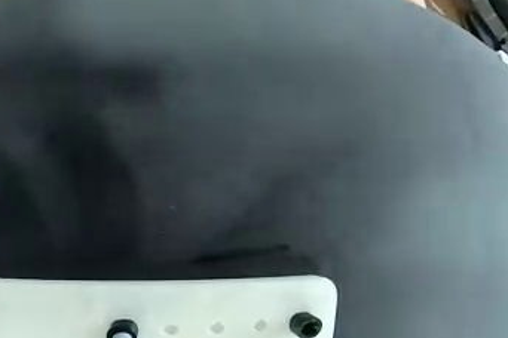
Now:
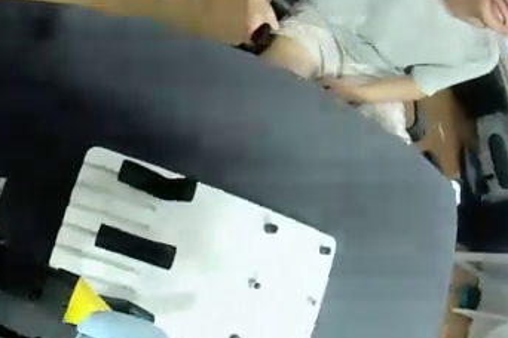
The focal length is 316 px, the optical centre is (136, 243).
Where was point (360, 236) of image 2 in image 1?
[392, 237]
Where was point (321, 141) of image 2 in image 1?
[226, 53]
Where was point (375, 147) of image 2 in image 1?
[364, 26]
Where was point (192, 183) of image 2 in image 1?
out of view
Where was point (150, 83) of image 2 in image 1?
out of view
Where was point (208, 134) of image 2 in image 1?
out of view
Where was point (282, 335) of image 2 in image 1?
out of view
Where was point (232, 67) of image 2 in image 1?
out of view
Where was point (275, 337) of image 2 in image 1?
out of view
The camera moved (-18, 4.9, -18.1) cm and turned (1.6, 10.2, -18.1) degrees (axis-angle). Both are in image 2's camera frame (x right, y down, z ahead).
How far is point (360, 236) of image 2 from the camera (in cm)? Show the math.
Match in image 1: (392, 237)
Lens distortion: too large to triangulate
Depth by eye ~ 33.0 cm
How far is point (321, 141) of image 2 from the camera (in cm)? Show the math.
Match in image 1: (226, 53)
Lens distortion: too large to triangulate
Depth by eye ~ 32.5 cm
